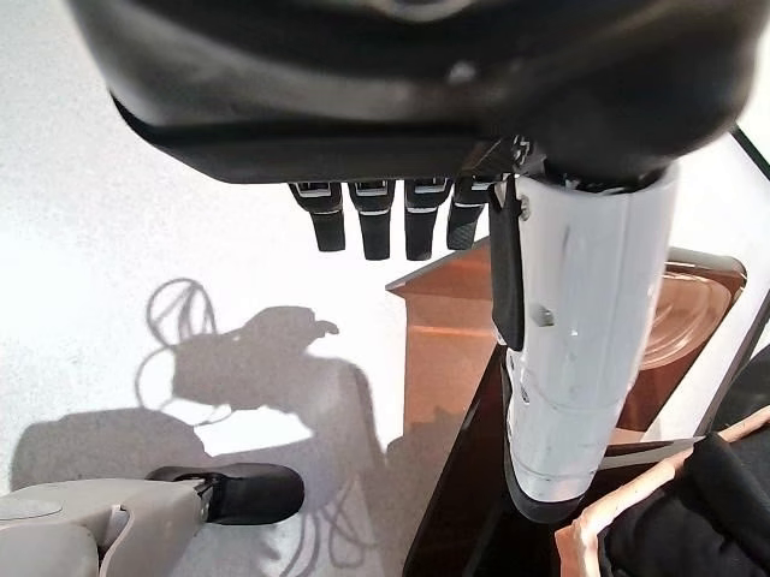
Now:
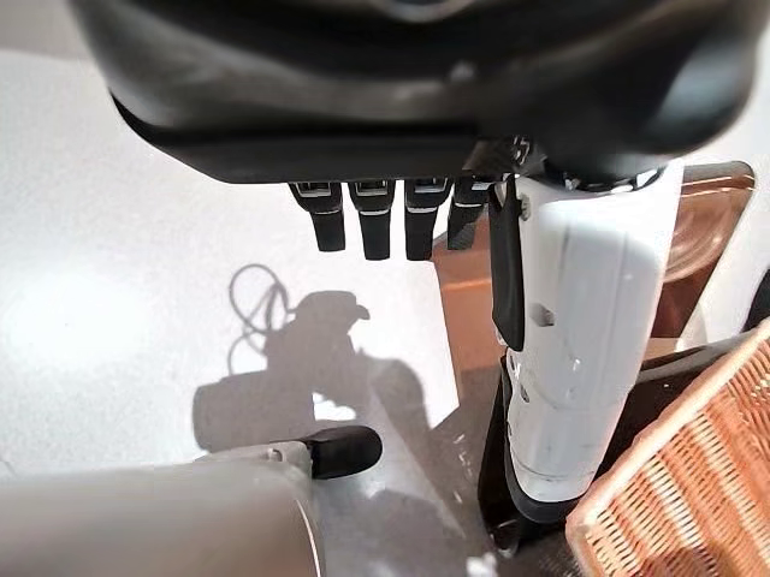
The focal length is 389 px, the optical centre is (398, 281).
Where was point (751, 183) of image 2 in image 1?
[742, 281]
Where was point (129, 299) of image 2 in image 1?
[46, 261]
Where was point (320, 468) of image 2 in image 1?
[220, 510]
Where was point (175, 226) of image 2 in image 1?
[128, 194]
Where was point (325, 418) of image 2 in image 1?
[242, 451]
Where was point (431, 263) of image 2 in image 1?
[402, 300]
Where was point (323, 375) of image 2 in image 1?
[254, 397]
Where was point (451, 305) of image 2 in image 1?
[415, 349]
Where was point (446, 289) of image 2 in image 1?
[413, 330]
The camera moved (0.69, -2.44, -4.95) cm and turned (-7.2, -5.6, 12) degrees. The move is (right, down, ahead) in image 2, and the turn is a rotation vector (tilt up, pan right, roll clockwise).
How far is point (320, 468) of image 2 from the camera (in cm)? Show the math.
In image 1: (220, 510)
Lens distortion: small
With the camera's turn undone = (220, 510) rotated by (7.2, 5.6, -12) degrees = (315, 467)
Disparity in x = 315 − 320 = -5 px, too small to triangulate
Estimated depth ≈ 48.2 cm
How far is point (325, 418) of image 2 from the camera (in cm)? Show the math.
In image 1: (242, 451)
Lens distortion: small
With the camera's turn undone = (242, 451) rotated by (7.2, 5.6, -12) degrees = (321, 414)
Disparity in x = 321 − 325 = -4 px, too small to triangulate
Estimated depth ≈ 53.4 cm
